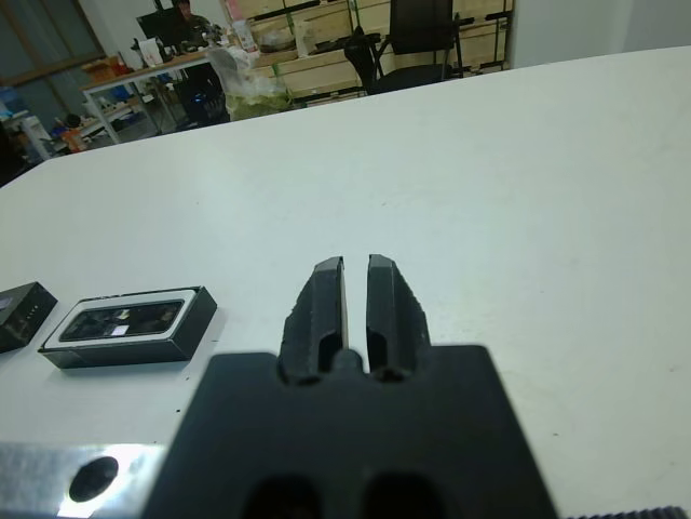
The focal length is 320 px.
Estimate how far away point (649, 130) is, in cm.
31.8
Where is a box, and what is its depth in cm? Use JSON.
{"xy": [130, 344], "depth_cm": 20.1}
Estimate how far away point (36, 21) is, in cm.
328.2
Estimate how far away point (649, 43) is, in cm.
184.4
